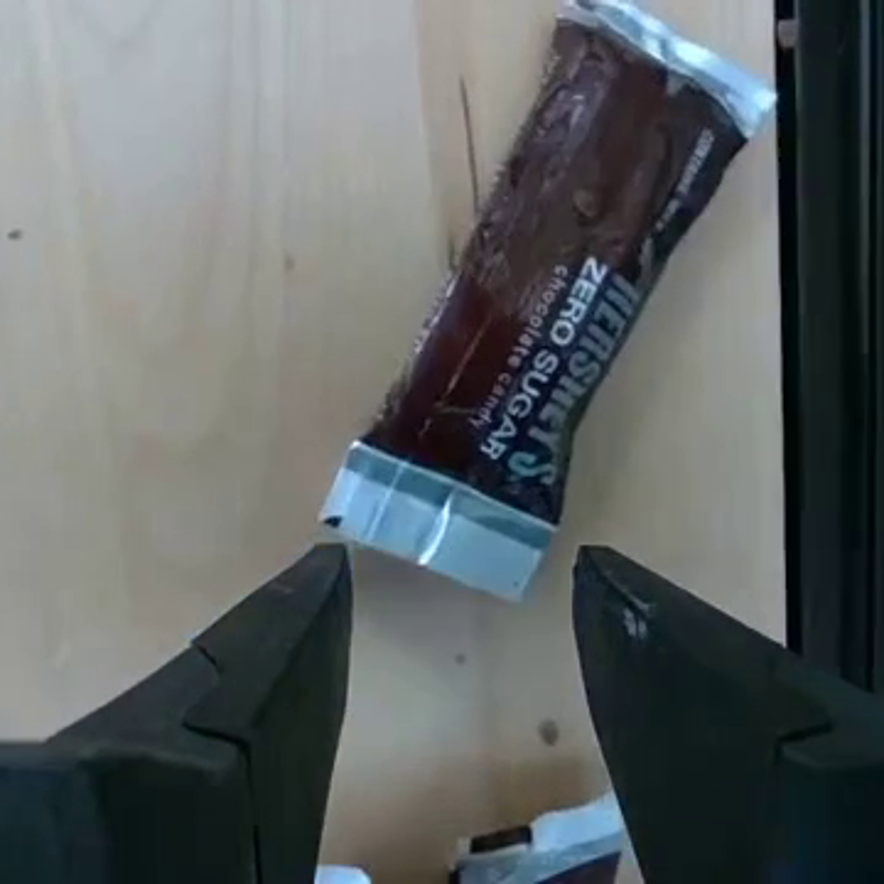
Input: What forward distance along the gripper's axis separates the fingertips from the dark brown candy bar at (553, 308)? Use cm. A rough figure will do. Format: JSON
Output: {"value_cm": 1}
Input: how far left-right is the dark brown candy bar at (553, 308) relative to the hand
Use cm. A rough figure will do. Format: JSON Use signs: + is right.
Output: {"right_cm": 1}
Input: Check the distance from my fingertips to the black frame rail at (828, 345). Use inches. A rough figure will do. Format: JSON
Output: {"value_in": 3}
